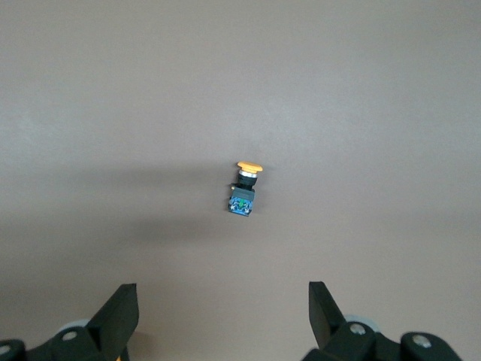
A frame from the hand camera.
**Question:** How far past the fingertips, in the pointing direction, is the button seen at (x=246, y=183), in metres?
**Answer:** 0.277

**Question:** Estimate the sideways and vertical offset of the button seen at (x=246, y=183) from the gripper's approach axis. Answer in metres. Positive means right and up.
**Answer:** +0.020, +0.025

